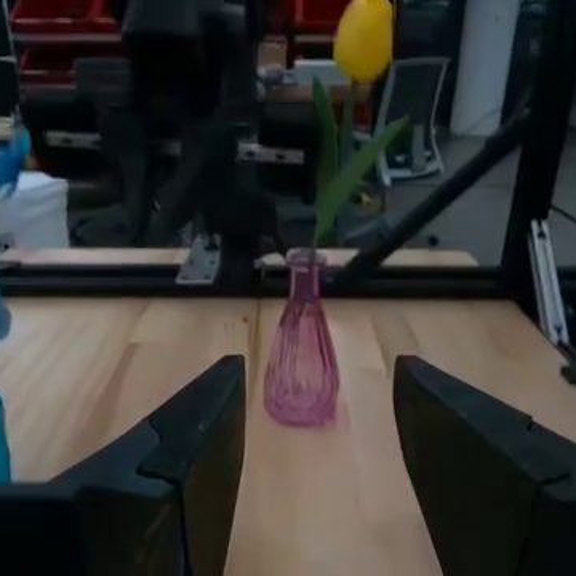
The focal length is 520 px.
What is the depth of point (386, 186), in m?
2.95
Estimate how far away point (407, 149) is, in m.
2.95
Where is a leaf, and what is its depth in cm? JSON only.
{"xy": [333, 199], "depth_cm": 37.2}
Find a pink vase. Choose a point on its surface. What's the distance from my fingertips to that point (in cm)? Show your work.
Where the fingertips would meet: at (326, 383), depth ≈ 11.0 cm
Pink vase: at (301, 373), depth ≈ 43.0 cm
Ahead = object depth − fingertip depth = 43.0 − 11.0 = 32.0 cm
Right of the fingertips ≈ 0.9 cm
Down from the fingertips ≈ 4.8 cm
Distance = √(ahead² + right² + down²) = √(32.0² + 0.9² + 4.8²) = 32.4 cm
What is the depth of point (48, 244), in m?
2.34
